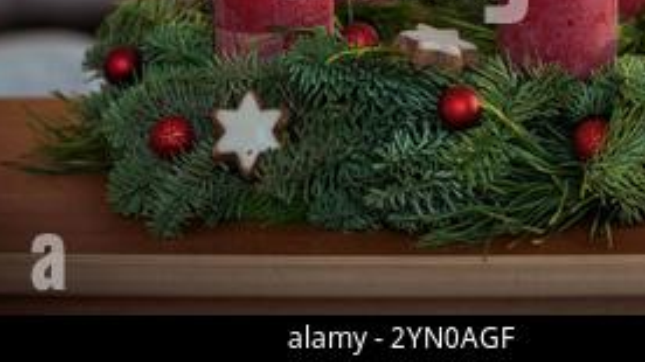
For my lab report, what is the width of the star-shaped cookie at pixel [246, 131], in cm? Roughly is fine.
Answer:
About 4 cm.
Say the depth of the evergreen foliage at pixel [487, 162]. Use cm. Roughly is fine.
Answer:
144 cm from the camera.
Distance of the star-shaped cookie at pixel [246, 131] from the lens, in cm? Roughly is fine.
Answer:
It's about 146 cm away.
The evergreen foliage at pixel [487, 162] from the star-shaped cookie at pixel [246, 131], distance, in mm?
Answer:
Looks like 153 mm.
